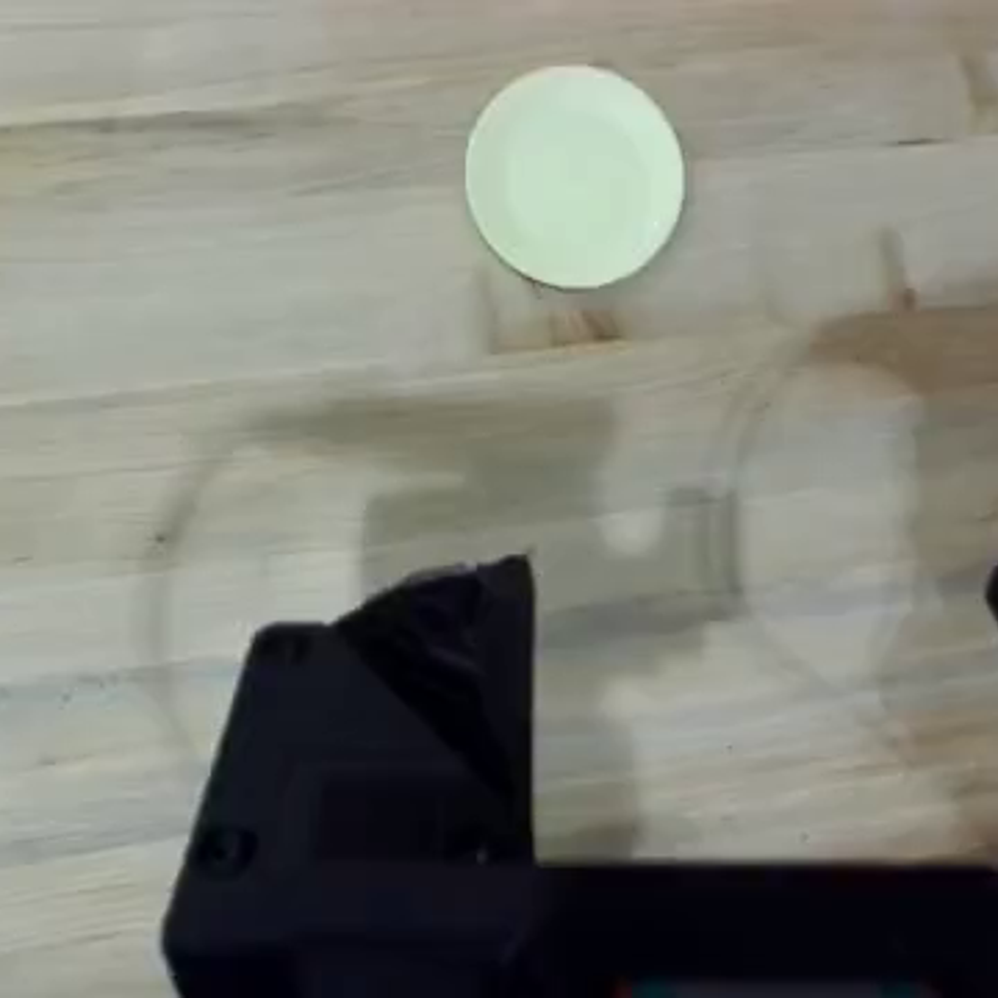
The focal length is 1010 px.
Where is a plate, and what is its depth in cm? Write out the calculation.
Location: (578, 162)
Edges: (575, 67), (575, 286)
Size in pixels = 286 − 67 = 219 px
Actual size ≈ 11.3 cm
Distance = focal length × actual size / size in pixels = 1010 × 11.3 / 219 = 52.1 cm
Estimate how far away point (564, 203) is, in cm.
53.1
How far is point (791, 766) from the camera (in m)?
0.556
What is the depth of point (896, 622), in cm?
56.0
